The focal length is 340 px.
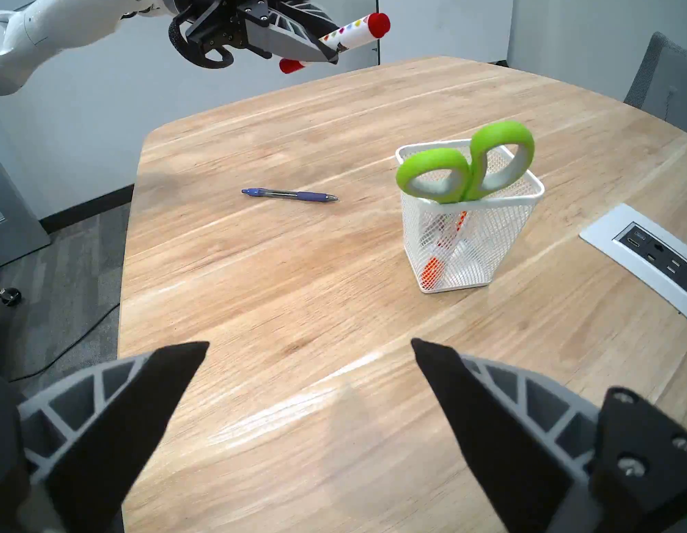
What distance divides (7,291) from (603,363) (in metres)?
2.098

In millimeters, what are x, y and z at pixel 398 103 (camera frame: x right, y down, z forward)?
(120, -344, 691)

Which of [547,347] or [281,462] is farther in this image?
[547,347]

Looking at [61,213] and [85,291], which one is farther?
[61,213]

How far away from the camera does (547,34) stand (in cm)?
211.5

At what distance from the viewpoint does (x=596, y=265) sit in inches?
13.10

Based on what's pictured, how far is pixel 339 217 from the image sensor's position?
1.354 ft

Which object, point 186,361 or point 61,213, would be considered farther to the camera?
point 61,213

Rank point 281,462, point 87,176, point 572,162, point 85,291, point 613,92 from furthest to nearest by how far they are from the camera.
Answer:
point 613,92 → point 87,176 → point 85,291 → point 572,162 → point 281,462

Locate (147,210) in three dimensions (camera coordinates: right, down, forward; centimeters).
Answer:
(-28.8, -8.3, 45.5)

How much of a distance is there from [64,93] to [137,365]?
6.931ft

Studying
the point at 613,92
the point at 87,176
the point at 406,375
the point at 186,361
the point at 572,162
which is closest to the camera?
the point at 186,361

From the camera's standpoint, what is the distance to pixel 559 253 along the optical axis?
0.347 metres

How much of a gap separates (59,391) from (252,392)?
20.7 cm

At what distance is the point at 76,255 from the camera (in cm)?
156.5

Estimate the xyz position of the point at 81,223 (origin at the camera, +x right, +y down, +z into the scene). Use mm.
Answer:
(-1599, -263, 1786)

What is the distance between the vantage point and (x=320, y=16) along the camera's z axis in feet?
0.846

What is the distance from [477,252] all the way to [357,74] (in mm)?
808

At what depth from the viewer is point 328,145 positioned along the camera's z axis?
0.563m

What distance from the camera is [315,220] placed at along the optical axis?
412 millimetres

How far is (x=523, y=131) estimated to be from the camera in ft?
0.526

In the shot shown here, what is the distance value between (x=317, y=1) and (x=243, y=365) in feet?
7.248

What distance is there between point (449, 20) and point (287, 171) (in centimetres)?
223.0
